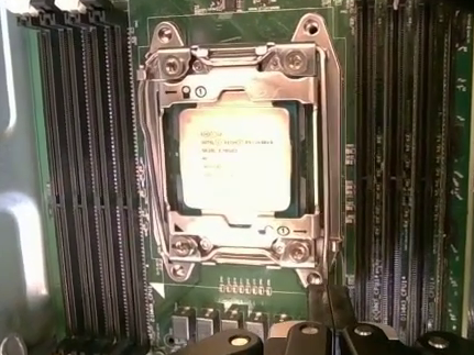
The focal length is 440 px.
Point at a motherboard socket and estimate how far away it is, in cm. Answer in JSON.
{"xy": [318, 145], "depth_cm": 15.6}
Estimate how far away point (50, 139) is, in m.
0.17
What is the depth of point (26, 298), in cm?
18.6
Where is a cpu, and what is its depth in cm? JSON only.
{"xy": [237, 158], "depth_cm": 15.9}
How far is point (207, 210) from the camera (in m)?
0.17
